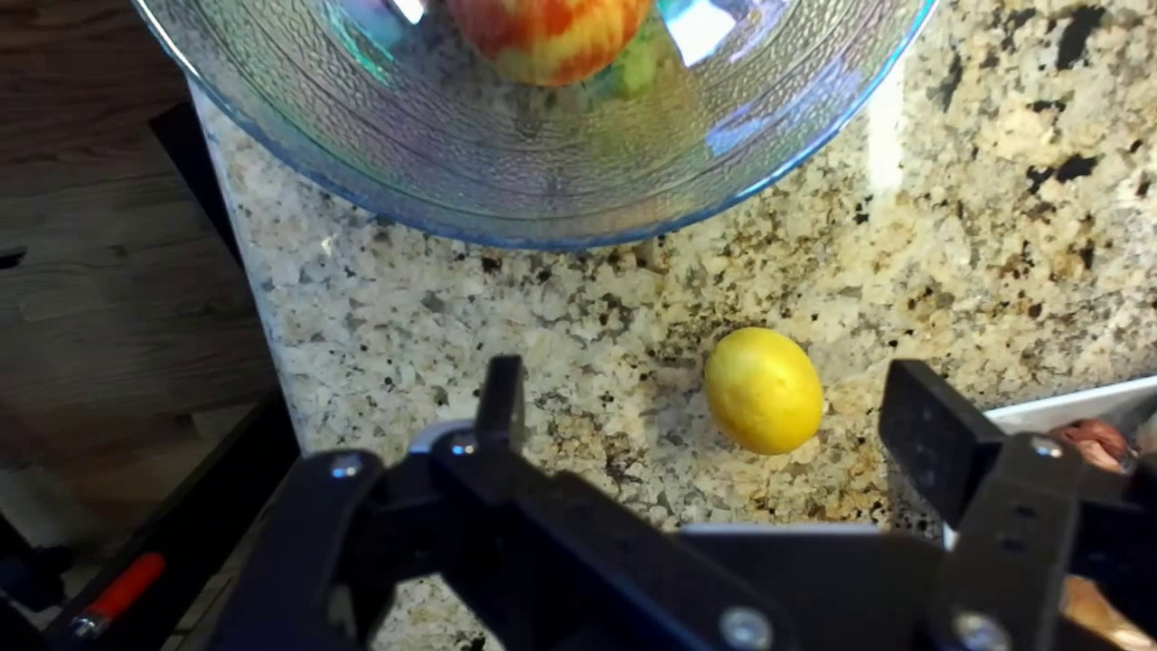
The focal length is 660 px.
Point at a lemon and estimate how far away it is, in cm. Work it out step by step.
Location: (761, 381)
Edge pixels: (729, 335), (797, 446)
Size in pixels = sqrt((797 - 729)**2 + (446 - 335)**2) = 130 px
True size ~ 6.3 cm
Distance from the camera = focal length * true size / size in pixels = 660 * 6.3 / 130 = 32.0 cm
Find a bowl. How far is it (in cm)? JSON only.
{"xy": [604, 159], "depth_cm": 29.5}
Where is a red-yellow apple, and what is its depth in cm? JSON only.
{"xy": [552, 42], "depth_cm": 24.3}
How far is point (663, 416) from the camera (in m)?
0.38
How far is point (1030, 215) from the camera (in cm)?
35.8
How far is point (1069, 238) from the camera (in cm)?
36.4
